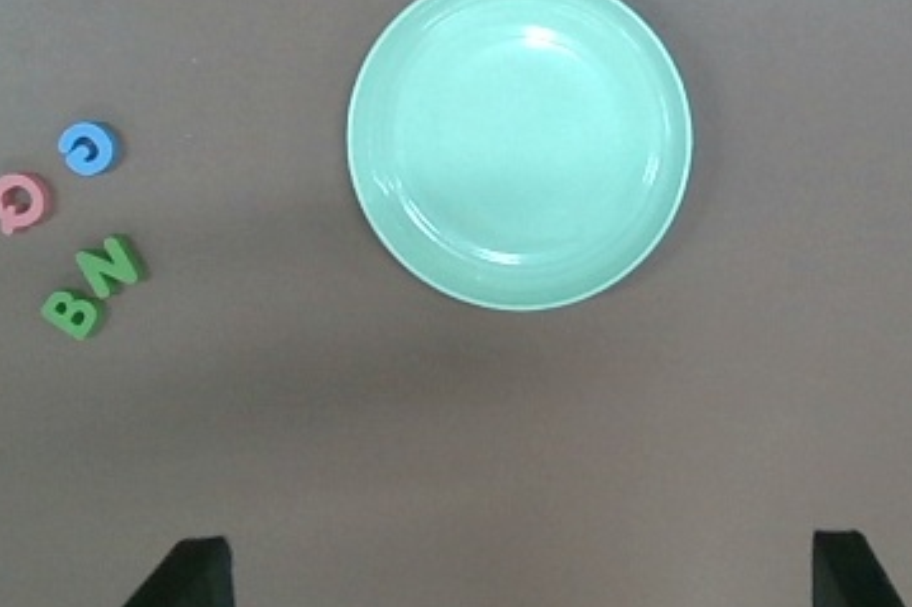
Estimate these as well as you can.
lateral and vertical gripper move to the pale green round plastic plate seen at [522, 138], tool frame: left 2.4 cm; up 4.4 cm
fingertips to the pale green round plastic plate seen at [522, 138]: 43.5 cm
